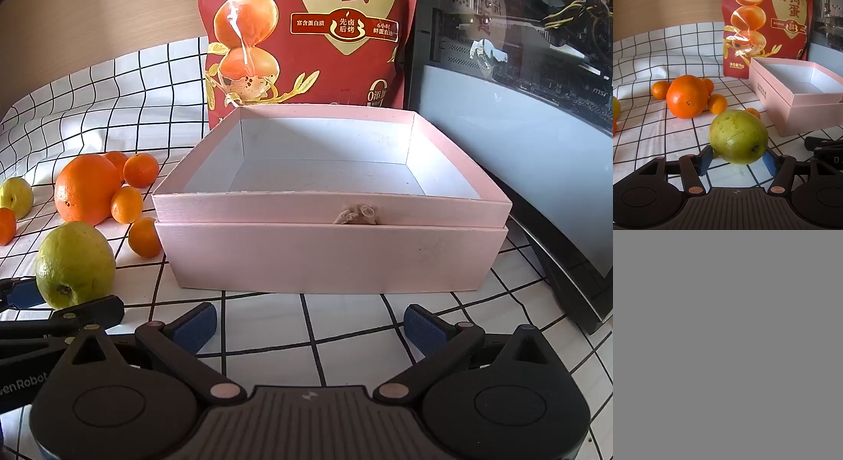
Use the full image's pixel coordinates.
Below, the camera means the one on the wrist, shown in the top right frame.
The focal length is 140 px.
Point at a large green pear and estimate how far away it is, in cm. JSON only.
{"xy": [738, 136], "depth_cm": 10.9}
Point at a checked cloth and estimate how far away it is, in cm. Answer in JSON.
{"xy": [643, 135], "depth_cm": 18.5}
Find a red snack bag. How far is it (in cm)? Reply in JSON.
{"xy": [764, 31], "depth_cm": 29.0}
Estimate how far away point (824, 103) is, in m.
0.168
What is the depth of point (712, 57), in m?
0.374
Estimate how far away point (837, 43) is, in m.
0.309
